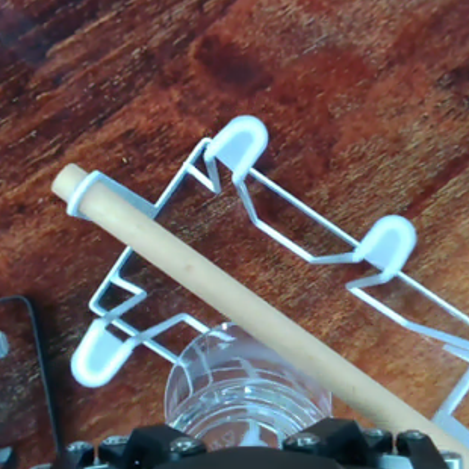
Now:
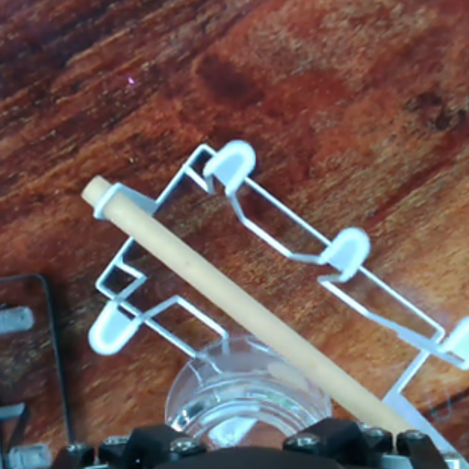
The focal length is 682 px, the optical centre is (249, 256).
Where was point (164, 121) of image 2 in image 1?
[160, 114]
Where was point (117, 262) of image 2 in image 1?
[112, 278]
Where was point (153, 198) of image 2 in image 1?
[151, 201]
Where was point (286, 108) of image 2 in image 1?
[300, 92]
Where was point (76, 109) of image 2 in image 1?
[59, 106]
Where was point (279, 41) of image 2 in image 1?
[288, 17]
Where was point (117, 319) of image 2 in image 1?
[107, 340]
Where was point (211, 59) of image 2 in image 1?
[210, 41]
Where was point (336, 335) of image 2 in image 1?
[370, 350]
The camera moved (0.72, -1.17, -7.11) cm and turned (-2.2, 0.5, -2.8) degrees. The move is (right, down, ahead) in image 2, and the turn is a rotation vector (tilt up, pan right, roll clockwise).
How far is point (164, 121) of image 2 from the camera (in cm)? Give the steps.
In image 1: (160, 114)
Lens distortion: small
Without the rotation = (160, 114) rotated by (2.2, -0.5, 2.8) degrees = (161, 82)
Parallax in y = 82 − 121 = -39 px
Pixels from centre = 82 − 256 = -174 px
Depth = (focal length × move down − pixels from centre × move ahead) / parallax = (682 × (-1.17) − (-174) × (-7.11)) / (-39) = (-797.94 − 1237.14) / (-39) = -2035.08 / (-39) = 52.2 cm
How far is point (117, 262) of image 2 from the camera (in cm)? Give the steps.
In image 1: (112, 278)
Lens distortion: small
Without the rotation = (112, 278) rotated by (2.2, -0.5, 2.8) degrees = (106, 245)
Parallax in y = 245 − 262 = -17 px
Pixels from centre = 245 − 256 = -11 px
Depth = (focal length × move down − pixels from centre × move ahead) / parallax = (682 × (-1.17) − (-11) × (-7.11)) / (-17) = (-797.94 − 78.21) / (-17) = -876.15 / (-17) = 51.5 cm
